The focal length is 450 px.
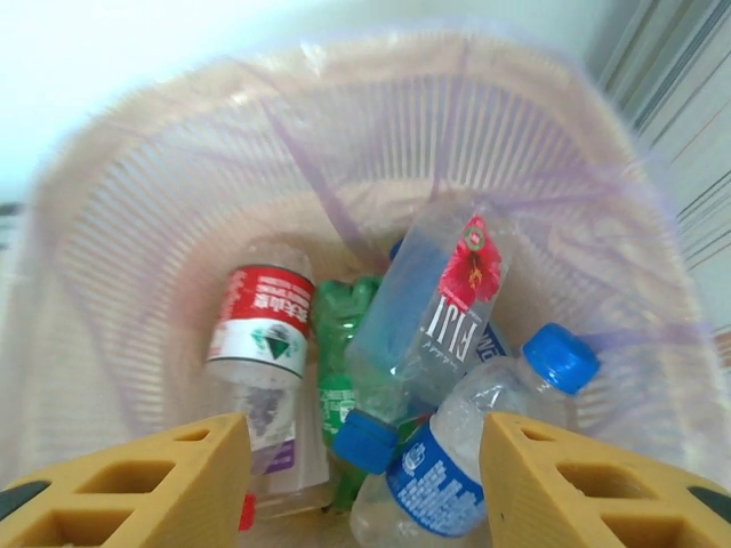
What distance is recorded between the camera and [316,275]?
1.122 feet

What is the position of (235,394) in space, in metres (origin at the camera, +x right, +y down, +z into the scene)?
(-0.078, 0.076, 0.277)

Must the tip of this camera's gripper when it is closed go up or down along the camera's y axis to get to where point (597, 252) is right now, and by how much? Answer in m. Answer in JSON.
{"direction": "up", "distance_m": 0.041}

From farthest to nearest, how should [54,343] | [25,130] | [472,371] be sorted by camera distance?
1. [25,130]
2. [472,371]
3. [54,343]

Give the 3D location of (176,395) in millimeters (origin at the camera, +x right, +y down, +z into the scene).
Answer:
(-111, 74, 266)

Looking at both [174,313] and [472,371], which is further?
[174,313]

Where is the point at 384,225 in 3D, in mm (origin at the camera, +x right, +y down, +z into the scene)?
(15, -33, 324)

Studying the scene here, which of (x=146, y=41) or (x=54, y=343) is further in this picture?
(x=146, y=41)

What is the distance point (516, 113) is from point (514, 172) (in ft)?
0.124

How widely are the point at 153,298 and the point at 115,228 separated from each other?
0.050 meters

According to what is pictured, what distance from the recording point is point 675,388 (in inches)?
5.87

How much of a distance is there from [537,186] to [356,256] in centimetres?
16.7

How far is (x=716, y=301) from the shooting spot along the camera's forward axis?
366 mm

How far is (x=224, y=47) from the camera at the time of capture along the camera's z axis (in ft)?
1.407

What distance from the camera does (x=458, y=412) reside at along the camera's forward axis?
0.688ft

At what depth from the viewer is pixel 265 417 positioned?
0.283m

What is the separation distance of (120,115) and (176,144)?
2.9cm

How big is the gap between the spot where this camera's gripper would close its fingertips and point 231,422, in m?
0.028

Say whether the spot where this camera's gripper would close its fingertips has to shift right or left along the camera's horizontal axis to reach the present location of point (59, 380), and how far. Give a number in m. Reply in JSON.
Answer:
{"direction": "left", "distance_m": 0.129}

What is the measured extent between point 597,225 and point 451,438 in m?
0.114

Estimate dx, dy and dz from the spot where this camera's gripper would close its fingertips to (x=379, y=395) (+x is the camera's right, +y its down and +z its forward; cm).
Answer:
(0.8, 3.0, 13.6)

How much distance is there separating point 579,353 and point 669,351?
4.8cm

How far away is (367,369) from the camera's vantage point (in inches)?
9.30

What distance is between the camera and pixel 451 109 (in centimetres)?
22.5

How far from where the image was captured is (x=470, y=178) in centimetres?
27.0

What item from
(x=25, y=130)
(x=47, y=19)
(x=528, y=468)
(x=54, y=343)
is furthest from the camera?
(x=25, y=130)

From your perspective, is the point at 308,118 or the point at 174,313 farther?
the point at 174,313
